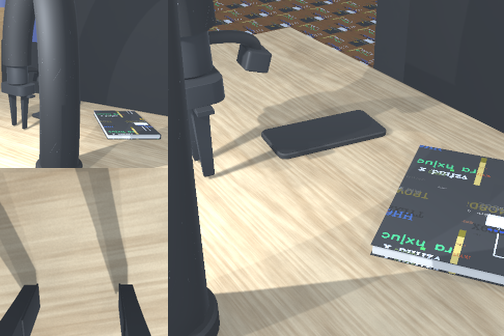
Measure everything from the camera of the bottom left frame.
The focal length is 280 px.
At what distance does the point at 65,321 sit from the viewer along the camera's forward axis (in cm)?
14.2

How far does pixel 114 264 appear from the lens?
0.130m

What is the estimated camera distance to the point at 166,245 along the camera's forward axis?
12.6 cm

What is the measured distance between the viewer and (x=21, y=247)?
0.426 feet

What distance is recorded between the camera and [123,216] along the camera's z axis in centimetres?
12.3

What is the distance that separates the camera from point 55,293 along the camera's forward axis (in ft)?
0.449

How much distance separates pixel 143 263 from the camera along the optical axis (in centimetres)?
13.0
